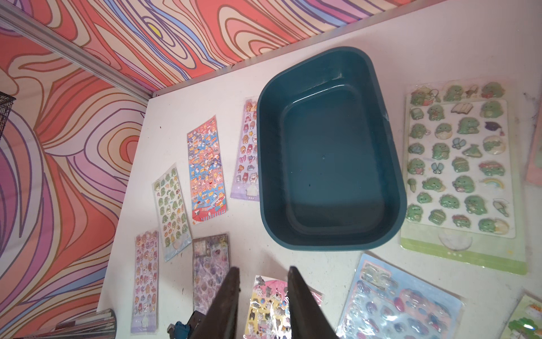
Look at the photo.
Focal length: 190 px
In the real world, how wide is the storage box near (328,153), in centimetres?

about 17.4 centimetres

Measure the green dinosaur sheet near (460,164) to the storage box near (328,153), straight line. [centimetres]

about 15.1 centimetres

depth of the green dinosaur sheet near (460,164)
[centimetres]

about 22.2 centimetres

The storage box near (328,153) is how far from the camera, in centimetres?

about 30.3 centimetres

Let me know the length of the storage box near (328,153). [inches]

about 10.2 inches

